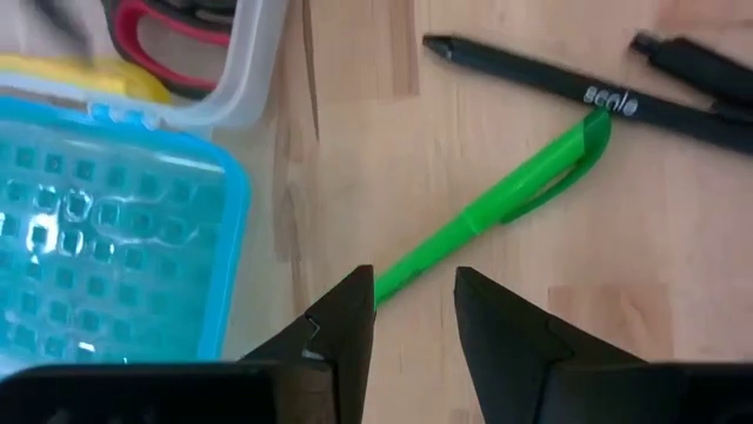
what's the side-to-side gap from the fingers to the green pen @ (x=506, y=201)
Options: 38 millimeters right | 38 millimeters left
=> 38 millimeters right
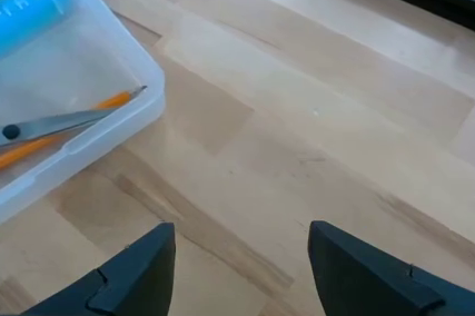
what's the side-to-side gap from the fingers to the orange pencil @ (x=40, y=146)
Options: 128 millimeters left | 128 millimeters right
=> 128 millimeters left
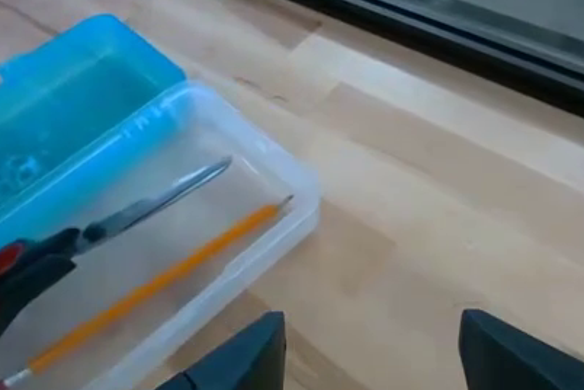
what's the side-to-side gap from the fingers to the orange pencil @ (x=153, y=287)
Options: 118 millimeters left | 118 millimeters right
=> 118 millimeters left
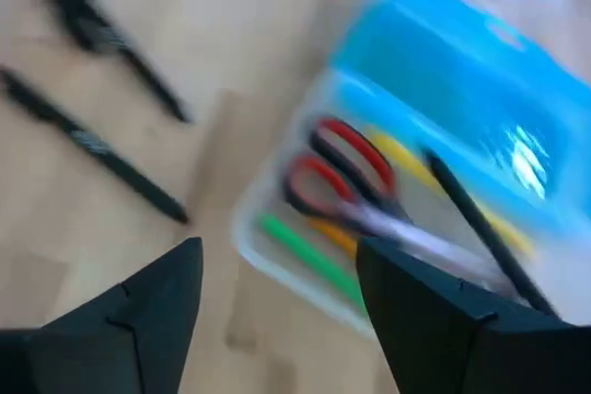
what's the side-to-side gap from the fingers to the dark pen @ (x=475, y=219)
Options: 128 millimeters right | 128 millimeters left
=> 128 millimeters right
